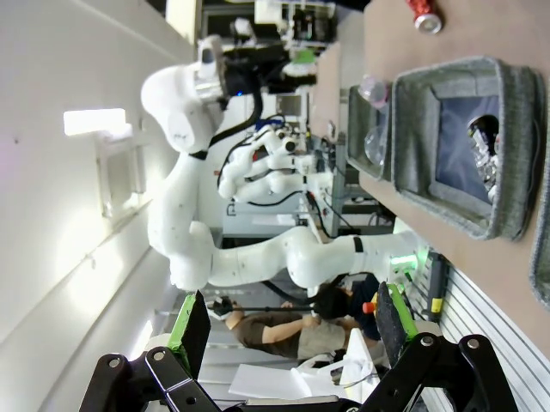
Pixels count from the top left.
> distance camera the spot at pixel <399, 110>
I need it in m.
0.53 m.
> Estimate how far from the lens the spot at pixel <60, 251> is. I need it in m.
1.87 m.
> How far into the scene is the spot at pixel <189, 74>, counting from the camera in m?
0.54 m.
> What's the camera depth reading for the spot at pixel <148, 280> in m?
3.41 m.
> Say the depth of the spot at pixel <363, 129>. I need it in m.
0.87 m.
